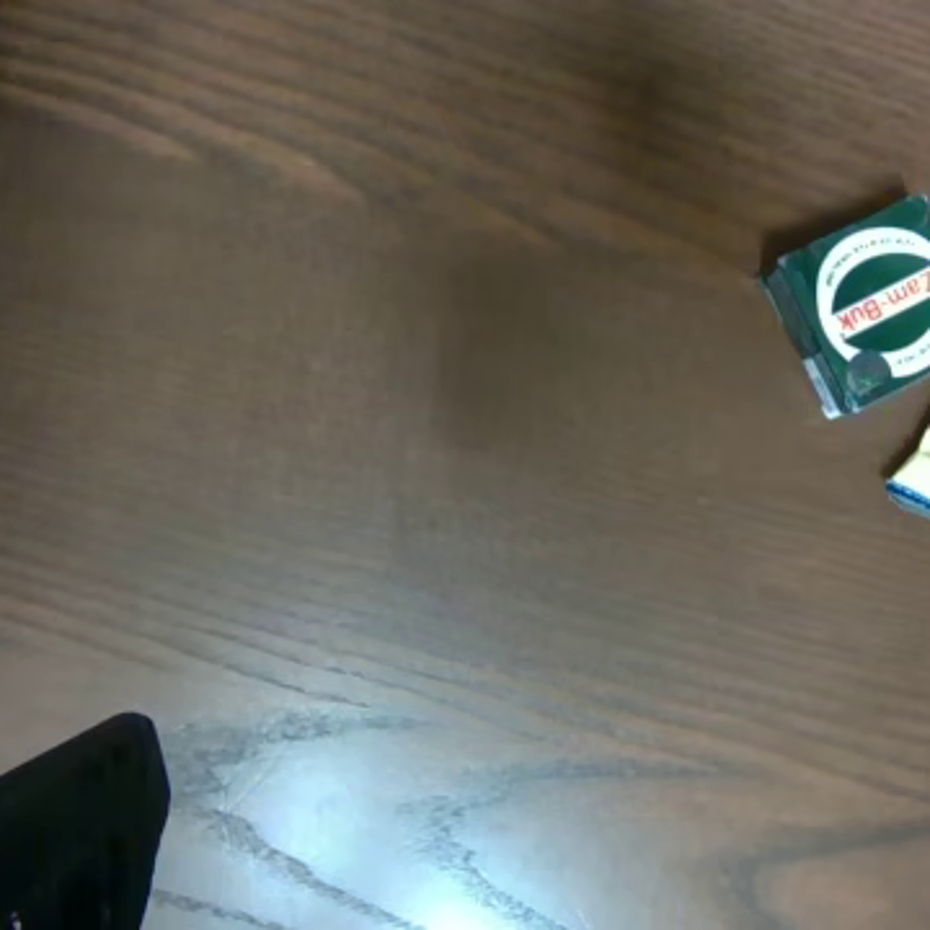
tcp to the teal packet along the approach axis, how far Around 23.1 cm.
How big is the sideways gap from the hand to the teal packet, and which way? 11.4 cm right.
